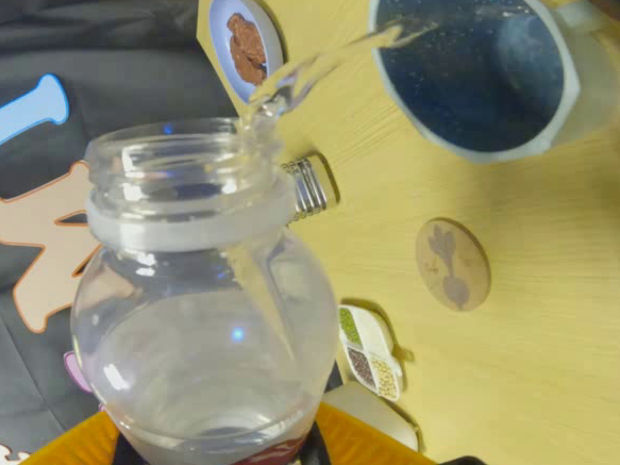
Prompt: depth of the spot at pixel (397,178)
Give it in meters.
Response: 0.308

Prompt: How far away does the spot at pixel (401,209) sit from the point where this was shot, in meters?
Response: 0.324

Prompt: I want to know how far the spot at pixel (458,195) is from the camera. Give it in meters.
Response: 0.250

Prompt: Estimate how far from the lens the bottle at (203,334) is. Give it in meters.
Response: 0.065

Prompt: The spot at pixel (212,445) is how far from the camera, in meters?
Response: 0.067

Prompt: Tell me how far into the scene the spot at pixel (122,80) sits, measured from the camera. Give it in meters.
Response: 0.659

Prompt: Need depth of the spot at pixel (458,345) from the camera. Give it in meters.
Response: 0.310

